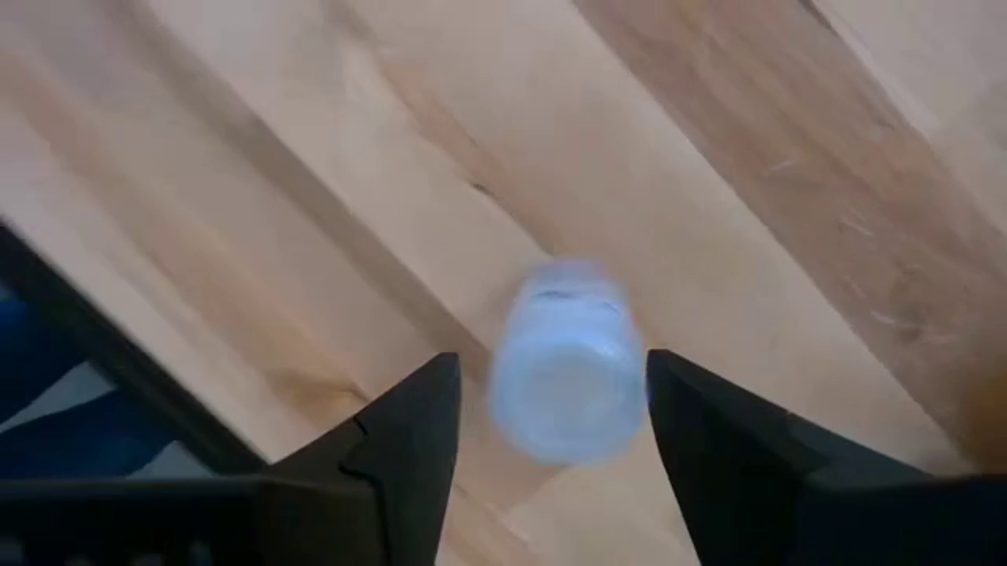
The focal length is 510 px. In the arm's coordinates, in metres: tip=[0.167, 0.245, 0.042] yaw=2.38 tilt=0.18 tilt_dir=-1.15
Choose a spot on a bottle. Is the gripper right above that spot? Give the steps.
Bottle: pixel (568, 390)
Spot straight below the gripper: (563, 365)
Error right in the picture ≈ 0.001 m
Error up in the picture ≈ -0.006 m
Picture right, in the arm's axes = (cos(yaw), sin(yaw)) = (cos(2.38), sin(2.38)) = (-0.724, 0.690)
Picture up, in the arm's axes = (-sin(yaw), cos(yaw)) = (-0.690, -0.724)
Move = error right × picture right + error up × picture up = 0.001 × (-0.724, 0.690) + (-0.006) × (-0.690, -0.724) = (0.003, 0.005) m
Goal = tip + move = (0.167, 0.245) + (0.003, 0.005) = (0.170, 0.250) m
Length of the move = √(0.003² + 0.005²) = 0.006 m
Lined up (within 0.02 m)? 0.006 < 0.02, so yes
